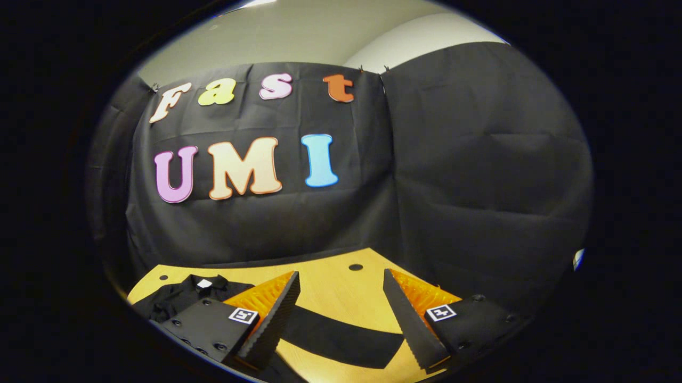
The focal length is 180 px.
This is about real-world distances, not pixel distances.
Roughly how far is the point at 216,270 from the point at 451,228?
1067 mm

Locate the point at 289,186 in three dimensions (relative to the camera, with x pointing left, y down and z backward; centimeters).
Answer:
(21.9, -11.2, -79.1)

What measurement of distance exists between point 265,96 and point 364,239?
1090 millimetres

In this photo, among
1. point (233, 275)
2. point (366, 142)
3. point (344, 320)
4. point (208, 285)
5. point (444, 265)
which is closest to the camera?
point (344, 320)

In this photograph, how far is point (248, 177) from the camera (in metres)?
0.72

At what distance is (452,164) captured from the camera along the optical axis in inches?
26.03

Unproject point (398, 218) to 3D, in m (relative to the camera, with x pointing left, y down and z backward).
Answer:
(-0.373, 0.073, -1.009)

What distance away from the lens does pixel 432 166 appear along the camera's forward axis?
767 millimetres

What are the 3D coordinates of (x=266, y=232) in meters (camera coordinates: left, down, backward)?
(0.325, 0.126, -0.756)

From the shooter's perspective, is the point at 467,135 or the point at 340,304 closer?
the point at 340,304

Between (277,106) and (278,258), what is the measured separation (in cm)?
90.1

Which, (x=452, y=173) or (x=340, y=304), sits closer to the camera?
(x=340, y=304)

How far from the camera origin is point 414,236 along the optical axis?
91.2 cm

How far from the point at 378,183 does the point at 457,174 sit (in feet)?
1.48

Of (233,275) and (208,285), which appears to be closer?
(208,285)

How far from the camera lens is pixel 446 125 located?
25.20 inches

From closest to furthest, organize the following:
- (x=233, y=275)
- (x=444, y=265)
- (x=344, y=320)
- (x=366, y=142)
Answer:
(x=344, y=320)
(x=233, y=275)
(x=444, y=265)
(x=366, y=142)

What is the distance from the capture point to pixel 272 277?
540mm

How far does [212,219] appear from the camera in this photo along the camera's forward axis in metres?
0.66

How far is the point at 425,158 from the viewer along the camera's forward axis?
79.2 cm

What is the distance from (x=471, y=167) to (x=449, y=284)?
0.66m

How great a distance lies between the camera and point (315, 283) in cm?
50.2

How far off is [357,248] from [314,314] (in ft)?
2.01
